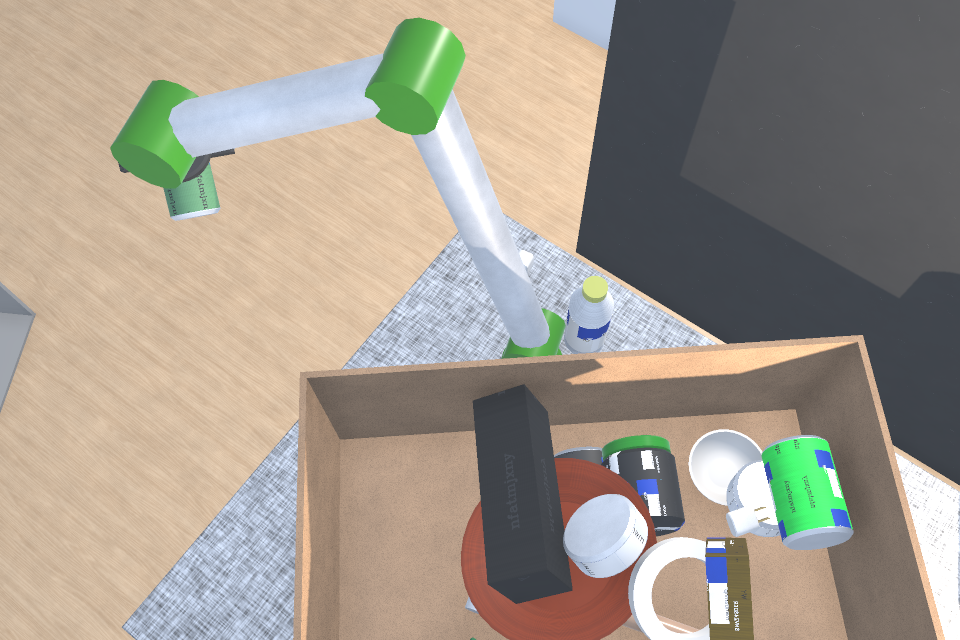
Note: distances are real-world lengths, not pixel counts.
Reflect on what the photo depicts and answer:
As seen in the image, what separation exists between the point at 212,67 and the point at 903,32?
5.610ft

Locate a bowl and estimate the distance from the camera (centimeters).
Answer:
[720, 461], 110.3 centimeters

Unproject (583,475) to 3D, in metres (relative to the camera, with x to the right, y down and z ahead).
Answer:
(0.116, 0.174, 0.989)

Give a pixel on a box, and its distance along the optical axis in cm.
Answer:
[519, 497], 90.6 cm

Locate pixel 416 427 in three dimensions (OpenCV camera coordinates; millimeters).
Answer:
(-79, 134, 1104)

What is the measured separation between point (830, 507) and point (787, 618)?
0.574ft

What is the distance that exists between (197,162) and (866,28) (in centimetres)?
81.3

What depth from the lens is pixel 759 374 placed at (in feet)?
3.31

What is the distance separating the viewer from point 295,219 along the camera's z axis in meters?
2.05

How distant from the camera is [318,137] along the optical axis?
215.1 centimetres

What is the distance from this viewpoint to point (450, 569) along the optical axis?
1.06 meters

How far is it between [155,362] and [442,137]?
1.38 m

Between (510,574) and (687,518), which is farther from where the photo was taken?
(687,518)

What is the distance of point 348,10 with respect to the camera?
232.2cm

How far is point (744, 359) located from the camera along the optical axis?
3.162 feet

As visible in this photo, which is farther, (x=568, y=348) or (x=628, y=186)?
(x=628, y=186)

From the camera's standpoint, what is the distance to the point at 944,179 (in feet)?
3.91

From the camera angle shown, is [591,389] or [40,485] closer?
[591,389]

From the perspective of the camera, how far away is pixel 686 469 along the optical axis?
1103 millimetres
